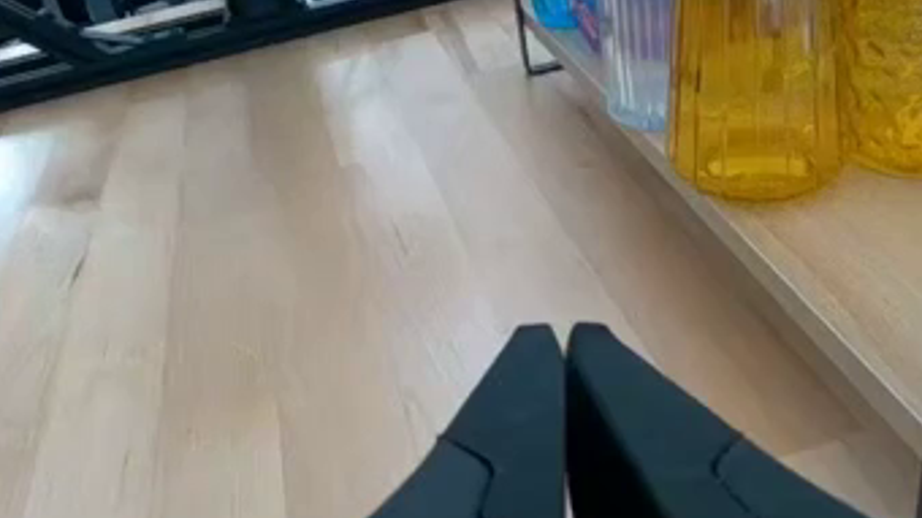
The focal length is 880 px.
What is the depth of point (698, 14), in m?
0.306
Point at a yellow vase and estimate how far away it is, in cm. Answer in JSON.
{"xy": [755, 150], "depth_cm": 32.1}
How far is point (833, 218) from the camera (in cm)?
30.9
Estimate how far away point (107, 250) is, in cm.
47.2
